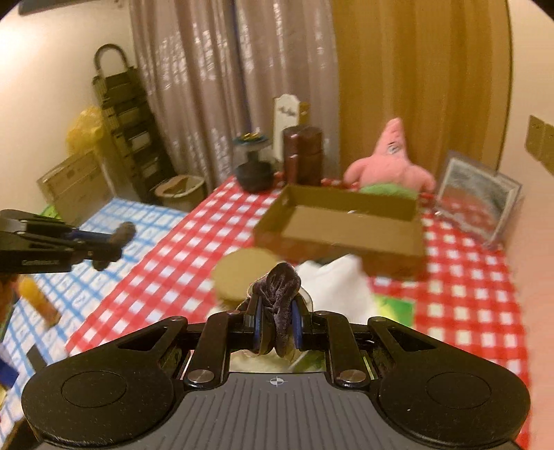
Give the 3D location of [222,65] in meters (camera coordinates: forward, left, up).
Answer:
(1.437, 0.370, 1.179)

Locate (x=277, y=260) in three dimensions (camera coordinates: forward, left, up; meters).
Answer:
(0.341, -0.001, -0.028)

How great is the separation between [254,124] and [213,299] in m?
1.504

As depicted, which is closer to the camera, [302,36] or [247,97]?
[302,36]

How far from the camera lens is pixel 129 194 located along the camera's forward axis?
194.1 cm

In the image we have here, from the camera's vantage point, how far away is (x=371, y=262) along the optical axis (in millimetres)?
446

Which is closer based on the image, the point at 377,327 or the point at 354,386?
the point at 354,386

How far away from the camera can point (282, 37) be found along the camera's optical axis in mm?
1191

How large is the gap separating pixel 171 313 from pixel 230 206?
0.366 m

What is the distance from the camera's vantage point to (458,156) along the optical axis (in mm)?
497

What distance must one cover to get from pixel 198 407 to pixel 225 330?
36 millimetres

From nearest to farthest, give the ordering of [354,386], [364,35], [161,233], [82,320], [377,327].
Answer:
1. [354,386]
2. [377,327]
3. [364,35]
4. [82,320]
5. [161,233]

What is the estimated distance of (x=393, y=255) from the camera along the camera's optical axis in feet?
1.370

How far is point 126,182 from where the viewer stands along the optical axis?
1.897m

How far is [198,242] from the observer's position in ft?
1.970

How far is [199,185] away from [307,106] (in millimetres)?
1248

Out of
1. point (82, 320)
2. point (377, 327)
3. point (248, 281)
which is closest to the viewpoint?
point (377, 327)

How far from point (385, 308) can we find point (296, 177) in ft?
1.488

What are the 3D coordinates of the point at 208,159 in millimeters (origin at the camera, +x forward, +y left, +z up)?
(2031, 563, 665)

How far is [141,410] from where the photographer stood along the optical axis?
0.132 feet

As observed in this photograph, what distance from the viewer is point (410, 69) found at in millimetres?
493

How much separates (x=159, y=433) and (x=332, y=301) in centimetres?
26.7

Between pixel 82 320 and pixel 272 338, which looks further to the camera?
pixel 82 320
